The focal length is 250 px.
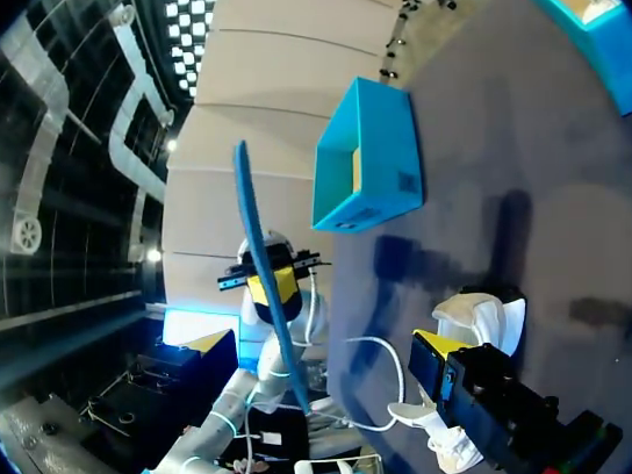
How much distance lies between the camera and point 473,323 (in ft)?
0.673

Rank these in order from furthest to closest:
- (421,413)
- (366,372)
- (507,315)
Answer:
(366,372) > (507,315) > (421,413)

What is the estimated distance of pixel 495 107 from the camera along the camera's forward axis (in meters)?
0.262

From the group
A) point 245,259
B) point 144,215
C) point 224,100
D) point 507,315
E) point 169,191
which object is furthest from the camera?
point 144,215

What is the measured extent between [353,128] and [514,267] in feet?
1.924

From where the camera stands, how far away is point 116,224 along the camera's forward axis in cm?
404.2

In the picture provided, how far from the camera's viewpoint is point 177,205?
1720 millimetres

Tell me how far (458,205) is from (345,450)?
1515mm

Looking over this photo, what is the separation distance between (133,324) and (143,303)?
0.658 m

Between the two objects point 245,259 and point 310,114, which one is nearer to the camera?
point 245,259

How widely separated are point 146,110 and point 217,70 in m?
3.924

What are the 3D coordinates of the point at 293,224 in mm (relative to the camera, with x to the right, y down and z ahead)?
(-180, -97, 1944)

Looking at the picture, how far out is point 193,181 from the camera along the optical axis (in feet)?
5.661

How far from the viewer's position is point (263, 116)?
2046mm

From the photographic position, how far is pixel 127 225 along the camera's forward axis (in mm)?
4379

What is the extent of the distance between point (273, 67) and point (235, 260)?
1.804 meters

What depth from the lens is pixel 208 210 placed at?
1787 millimetres

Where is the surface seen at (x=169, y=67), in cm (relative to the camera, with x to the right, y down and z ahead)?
(-327.0, -375.1, 369.9)

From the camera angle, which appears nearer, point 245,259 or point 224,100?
point 245,259

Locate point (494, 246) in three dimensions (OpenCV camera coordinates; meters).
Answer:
(0.250, 0.012, 0.278)

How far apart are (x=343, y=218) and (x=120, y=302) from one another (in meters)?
5.837

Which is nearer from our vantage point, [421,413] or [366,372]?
[421,413]

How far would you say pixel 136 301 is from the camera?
15.139 ft
